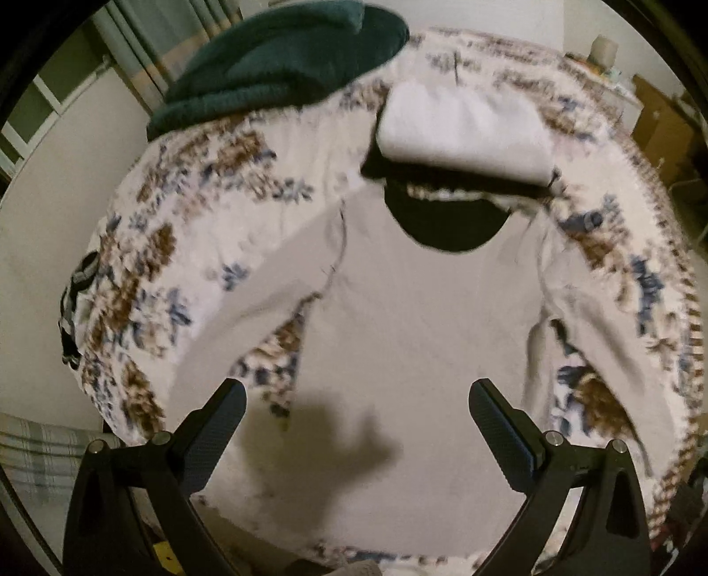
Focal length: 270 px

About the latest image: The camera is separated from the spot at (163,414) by 34.1 centimetres.
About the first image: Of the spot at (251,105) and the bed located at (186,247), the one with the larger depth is the spot at (251,105).
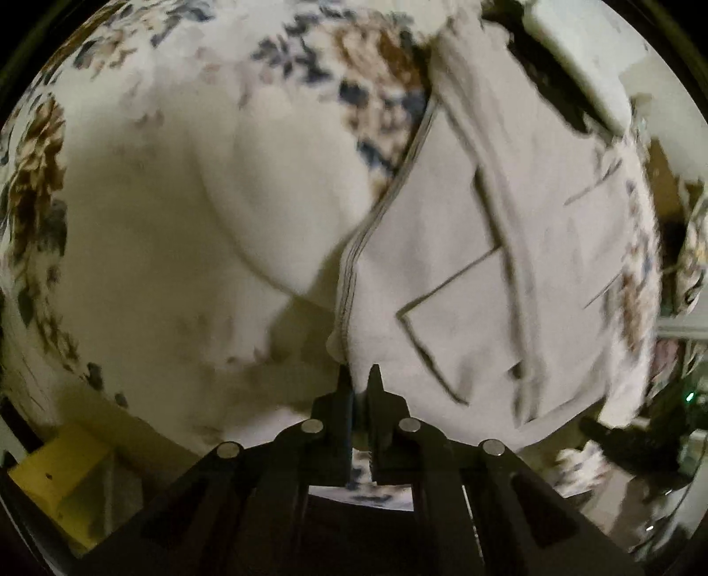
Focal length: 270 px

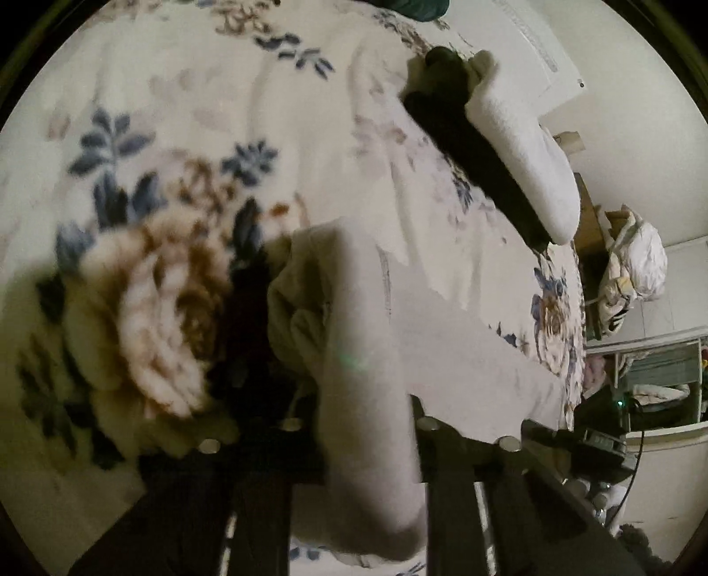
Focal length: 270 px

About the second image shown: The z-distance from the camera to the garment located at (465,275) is 15.2 centimetres.
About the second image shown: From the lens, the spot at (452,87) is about 13.4 centimetres away.
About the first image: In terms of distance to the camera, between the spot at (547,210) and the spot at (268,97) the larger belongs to the spot at (268,97).
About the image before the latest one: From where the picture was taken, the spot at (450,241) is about 14.7 centimetres away.
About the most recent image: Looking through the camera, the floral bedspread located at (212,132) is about 11.2 centimetres away.
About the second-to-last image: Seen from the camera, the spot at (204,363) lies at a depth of 12.2 centimetres.
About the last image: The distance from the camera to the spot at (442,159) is 23.6 centimetres.
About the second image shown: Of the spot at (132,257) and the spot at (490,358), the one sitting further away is the spot at (490,358).
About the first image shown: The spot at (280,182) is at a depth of 44.4 centimetres.
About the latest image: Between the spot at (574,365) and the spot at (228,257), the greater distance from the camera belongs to the spot at (574,365).
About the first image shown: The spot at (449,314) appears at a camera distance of 29.9 centimetres.
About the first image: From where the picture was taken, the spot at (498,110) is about 29.9 centimetres away.
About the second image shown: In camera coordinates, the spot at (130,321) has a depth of 11.2 centimetres.
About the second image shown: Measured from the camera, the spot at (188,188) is 11.6 centimetres away.
